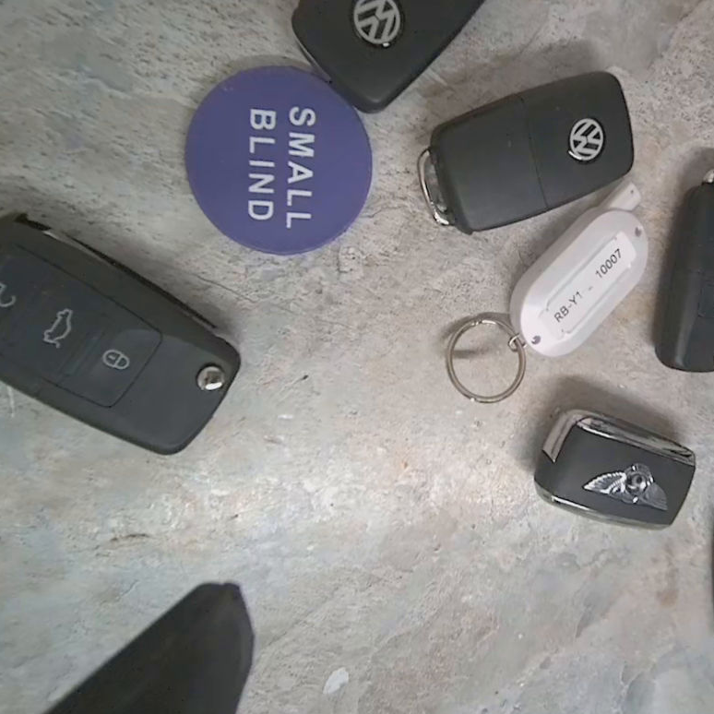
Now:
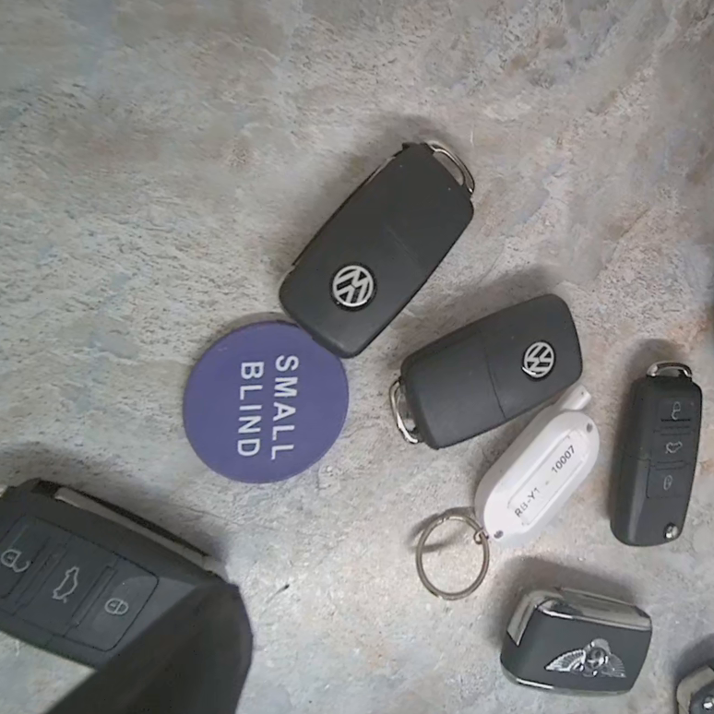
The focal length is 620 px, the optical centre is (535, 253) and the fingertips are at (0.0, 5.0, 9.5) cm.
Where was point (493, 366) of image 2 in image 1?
[535, 141]
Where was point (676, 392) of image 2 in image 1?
out of view
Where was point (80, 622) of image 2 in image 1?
[76, 372]
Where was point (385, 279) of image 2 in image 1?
[413, 16]
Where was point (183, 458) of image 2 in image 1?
[188, 217]
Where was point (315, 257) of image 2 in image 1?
out of view
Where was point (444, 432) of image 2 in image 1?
[478, 214]
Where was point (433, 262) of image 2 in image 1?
[467, 6]
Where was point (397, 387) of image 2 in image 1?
[426, 162]
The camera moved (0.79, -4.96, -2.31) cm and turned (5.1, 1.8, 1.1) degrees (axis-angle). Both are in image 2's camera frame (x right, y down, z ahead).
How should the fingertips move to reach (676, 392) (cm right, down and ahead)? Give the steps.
Match in image 1: out of view, so can't triangulate
Depth: about 24.3 cm
Right of the camera: about 5.5 cm
Down from the camera: about 5.1 cm
From the fingertips = (right, down, depth) - fingertips = (5.5, 5.1, 24.3) - (0.0, 5.0, 9.5) = (5.5, 0.1, 14.8) cm
Would closing now pinch that exact spot? no
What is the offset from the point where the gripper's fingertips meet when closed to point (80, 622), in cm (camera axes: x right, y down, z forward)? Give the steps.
Match in image 1: (76, 372)
Lens distortion: small, but non-square pixels can throw off triangulation
Depth: about 16.1 cm
Right of the camera: about -11.8 cm
Down from the camera: about 9.0 cm
From the fingertips = (right, down, depth) - fingertips = (-11.8, 9.0, 16.1) - (0.0, 5.0, 9.5) = (-11.8, 4.0, 6.6) cm
Would closing now pinch that exact spot? no
